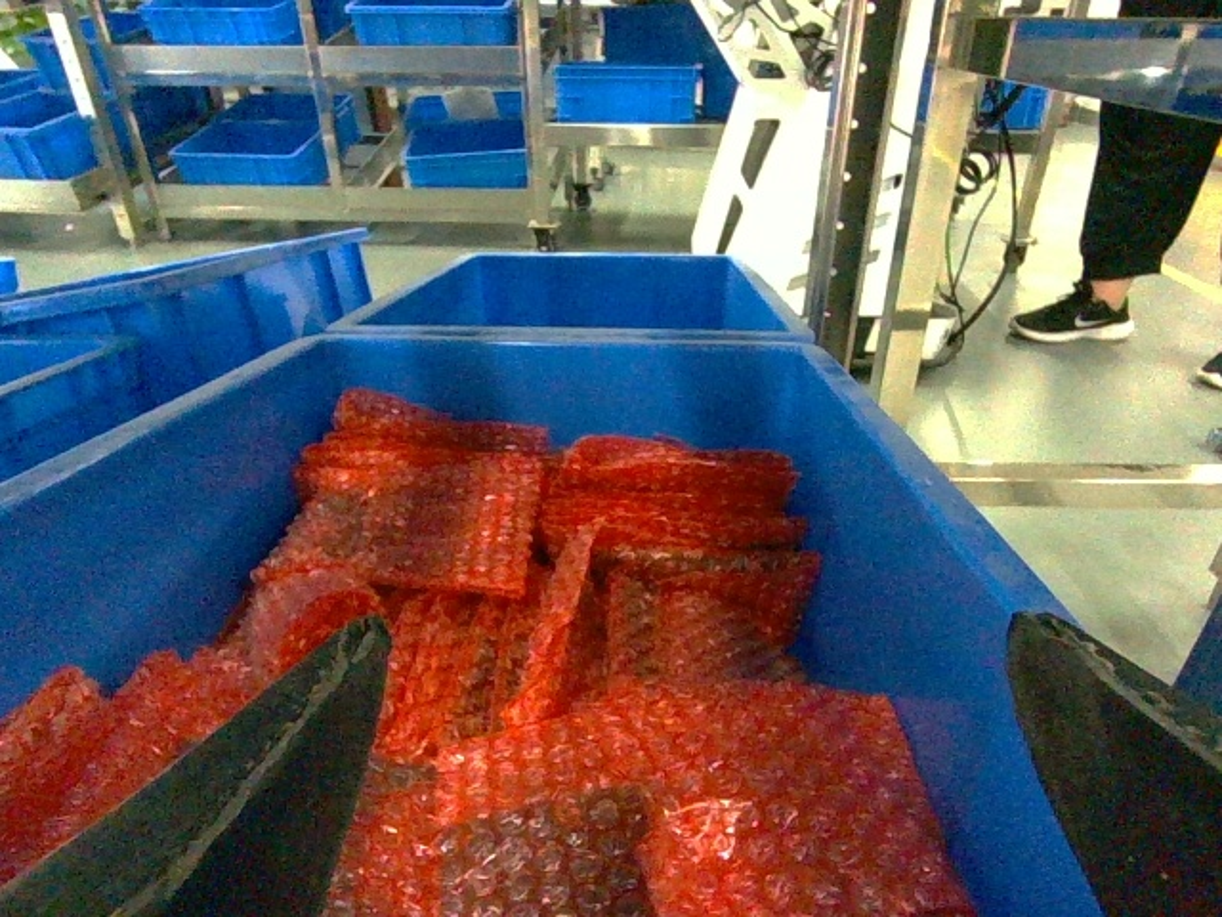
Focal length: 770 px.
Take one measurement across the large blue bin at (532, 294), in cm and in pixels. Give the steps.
Real span ≈ 34.9 cm
Opposite edges: (394, 293), (778, 298)
Span in the image = √((778 − 394)² + (298 − 293)²) = 384 px
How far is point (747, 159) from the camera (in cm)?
152.0
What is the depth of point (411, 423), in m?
0.481
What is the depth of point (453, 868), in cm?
22.3
